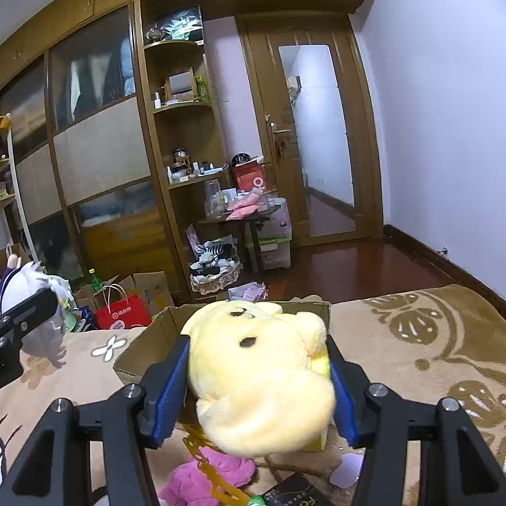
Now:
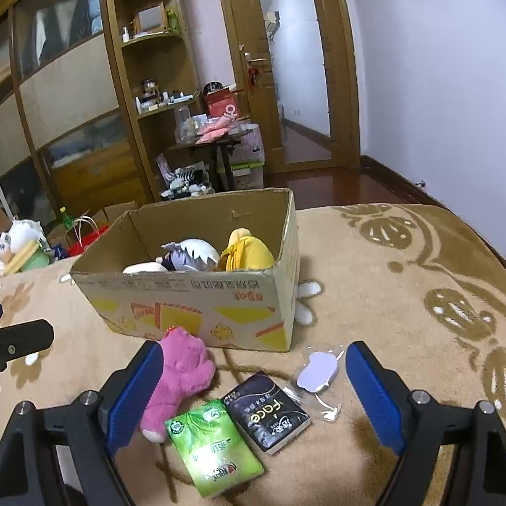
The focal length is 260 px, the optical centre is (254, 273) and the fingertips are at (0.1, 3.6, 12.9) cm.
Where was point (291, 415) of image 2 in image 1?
out of view
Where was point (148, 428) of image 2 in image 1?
out of view
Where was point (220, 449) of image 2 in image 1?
out of view
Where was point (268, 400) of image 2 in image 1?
[304, 497]
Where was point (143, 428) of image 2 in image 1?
out of view
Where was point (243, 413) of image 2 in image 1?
out of view
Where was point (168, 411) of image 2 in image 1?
[212, 503]
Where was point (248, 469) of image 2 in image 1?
out of view
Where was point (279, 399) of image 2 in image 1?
[314, 496]
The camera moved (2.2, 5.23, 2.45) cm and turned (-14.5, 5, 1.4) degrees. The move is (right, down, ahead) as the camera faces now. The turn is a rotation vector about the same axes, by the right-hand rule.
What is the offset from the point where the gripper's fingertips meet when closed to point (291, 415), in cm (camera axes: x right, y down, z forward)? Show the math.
In image 1: out of view, so can't triangulate
Depth by eye: about 18.3 cm
Right of the camera: about 2.9 cm
Down from the camera: about 11.3 cm
From the fingertips = (right, down, depth) - fingertips = (2.9, 11.3, 18.3) - (0.1, 3.6, 12.9) = (2.8, 7.7, 5.4) cm
Between the fingers? no
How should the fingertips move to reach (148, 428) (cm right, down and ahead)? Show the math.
In image 1: out of view, so can't triangulate
Depth by eye: about 18.0 cm
Right of the camera: about -9.1 cm
Down from the camera: about 13.2 cm
From the fingertips = (right, down, depth) - fingertips = (-9.1, 13.2, 18.0) - (0.1, 3.6, 12.9) = (-9.2, 9.6, 5.1) cm
Between the fingers? no
